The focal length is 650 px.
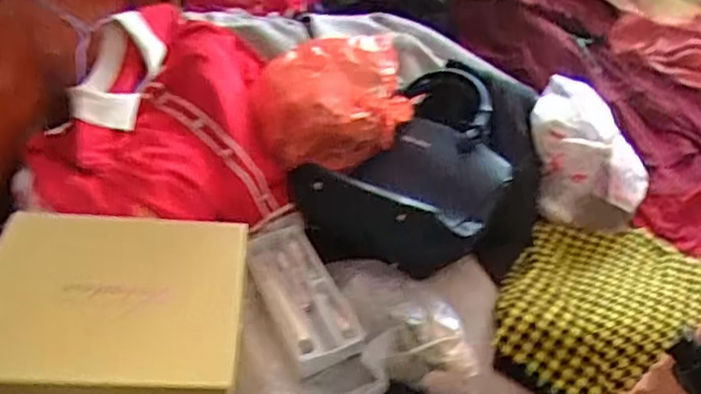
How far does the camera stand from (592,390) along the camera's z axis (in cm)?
79.7

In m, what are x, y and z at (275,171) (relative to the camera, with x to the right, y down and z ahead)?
(-0.113, -0.039, 0.976)

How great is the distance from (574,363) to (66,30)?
2.710 ft

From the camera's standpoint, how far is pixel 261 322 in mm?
838

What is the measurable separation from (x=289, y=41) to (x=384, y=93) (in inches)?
9.69

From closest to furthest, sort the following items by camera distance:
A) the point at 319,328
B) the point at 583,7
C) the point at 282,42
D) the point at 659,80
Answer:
1. the point at 319,328
2. the point at 282,42
3. the point at 659,80
4. the point at 583,7

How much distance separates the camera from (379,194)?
928mm

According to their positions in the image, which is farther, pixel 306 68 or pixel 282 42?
pixel 282 42

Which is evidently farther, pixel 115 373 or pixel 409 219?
pixel 409 219

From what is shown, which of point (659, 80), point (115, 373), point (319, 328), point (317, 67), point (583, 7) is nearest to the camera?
point (115, 373)

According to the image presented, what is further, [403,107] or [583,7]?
[583,7]

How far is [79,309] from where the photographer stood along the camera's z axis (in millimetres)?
742

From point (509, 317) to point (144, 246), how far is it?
48.7 centimetres

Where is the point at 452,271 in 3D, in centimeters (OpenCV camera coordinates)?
(14.7, 10.7, 93.5)

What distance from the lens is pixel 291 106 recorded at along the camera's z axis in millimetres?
992

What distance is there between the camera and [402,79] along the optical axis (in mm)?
1115

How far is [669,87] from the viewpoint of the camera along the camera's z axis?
1302 millimetres

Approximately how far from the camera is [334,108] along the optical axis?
97.0 cm

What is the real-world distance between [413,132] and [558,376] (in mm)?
435

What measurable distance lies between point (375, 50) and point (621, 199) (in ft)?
1.537

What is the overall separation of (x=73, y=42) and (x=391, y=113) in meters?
0.489

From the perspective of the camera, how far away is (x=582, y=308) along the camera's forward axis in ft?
2.832

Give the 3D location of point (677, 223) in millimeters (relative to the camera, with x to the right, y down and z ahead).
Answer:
(537, 44, 1073)
